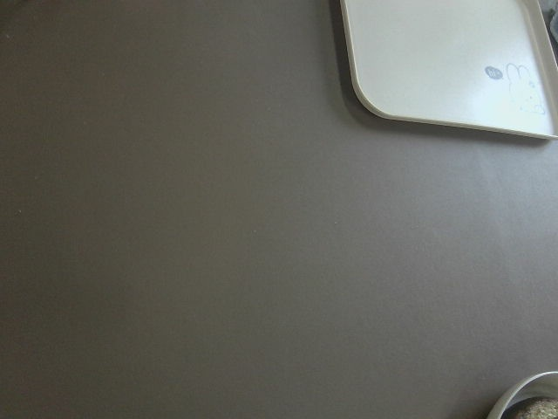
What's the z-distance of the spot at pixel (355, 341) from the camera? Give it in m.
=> 0.312 m
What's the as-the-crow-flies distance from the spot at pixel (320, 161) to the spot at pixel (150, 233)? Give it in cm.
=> 15.1 cm
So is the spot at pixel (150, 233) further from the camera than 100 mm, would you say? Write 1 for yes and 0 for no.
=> 1
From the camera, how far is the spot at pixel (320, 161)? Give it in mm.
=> 342 mm
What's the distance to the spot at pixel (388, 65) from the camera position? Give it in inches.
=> 15.8 in
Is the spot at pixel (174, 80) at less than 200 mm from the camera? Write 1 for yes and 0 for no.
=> 0
